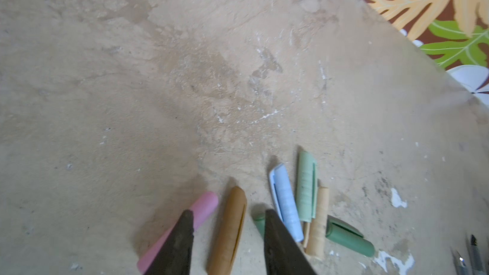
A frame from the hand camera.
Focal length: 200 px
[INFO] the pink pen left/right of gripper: Left.
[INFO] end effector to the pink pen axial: 3.5 cm.
